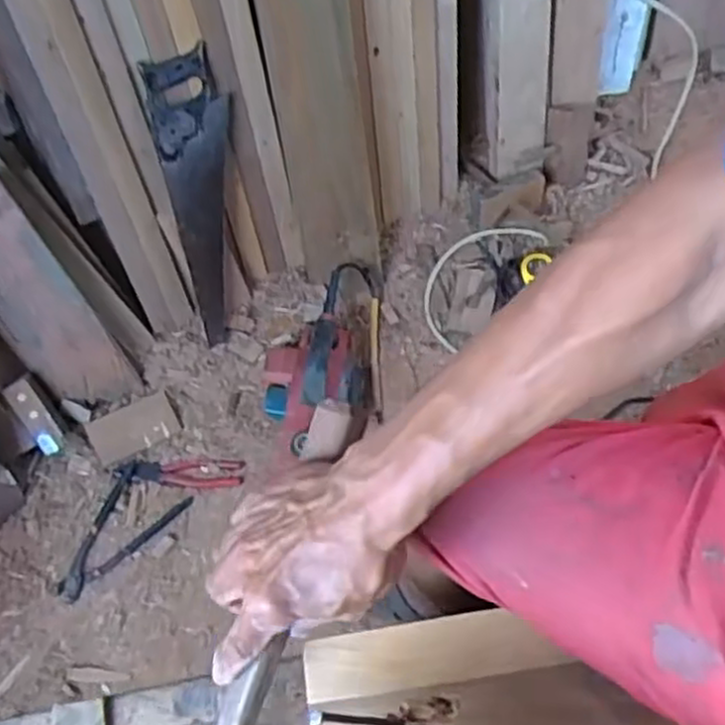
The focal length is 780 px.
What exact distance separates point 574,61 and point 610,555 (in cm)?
109.8

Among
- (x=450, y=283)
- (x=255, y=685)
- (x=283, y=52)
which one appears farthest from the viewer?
(x=450, y=283)

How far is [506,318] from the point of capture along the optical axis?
0.39 m

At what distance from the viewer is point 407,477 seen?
1.345 feet

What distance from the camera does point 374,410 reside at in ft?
4.10

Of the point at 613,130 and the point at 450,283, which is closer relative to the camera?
the point at 450,283

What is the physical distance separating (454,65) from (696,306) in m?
0.97

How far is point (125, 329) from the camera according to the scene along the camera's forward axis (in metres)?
1.25

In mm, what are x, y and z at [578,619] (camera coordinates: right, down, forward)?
(126, 150, 453)

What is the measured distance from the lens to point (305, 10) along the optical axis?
1020 millimetres

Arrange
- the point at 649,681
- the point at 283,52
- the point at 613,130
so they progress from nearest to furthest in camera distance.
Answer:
the point at 649,681 → the point at 283,52 → the point at 613,130

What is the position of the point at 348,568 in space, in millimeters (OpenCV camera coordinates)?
(-8, 111, 421)

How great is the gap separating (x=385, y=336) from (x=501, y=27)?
1.719 feet

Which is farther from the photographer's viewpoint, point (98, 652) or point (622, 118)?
point (622, 118)

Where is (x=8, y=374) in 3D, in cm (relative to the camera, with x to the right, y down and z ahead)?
(-52.4, 1.8, 114.9)

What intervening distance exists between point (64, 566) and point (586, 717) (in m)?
0.85

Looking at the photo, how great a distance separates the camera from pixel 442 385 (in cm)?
40.8

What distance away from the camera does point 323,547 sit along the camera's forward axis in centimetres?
42.5

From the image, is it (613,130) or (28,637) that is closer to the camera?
(28,637)

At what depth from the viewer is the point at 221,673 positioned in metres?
0.47

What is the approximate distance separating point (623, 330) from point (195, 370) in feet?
3.25

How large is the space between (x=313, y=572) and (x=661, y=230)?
248 mm

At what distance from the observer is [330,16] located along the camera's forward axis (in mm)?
1047
